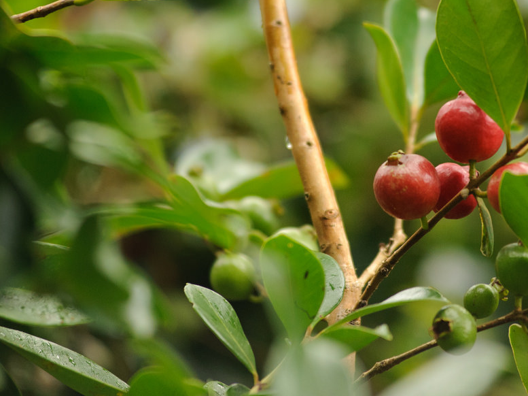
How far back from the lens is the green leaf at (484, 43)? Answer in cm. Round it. 29
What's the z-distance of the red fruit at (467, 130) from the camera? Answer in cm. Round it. 31
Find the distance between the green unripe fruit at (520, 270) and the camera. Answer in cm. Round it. 30
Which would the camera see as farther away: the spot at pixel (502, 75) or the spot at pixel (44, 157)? spot at pixel (502, 75)
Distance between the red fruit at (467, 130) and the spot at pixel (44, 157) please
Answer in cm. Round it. 15
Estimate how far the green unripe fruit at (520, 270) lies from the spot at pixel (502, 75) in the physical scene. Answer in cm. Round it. 7
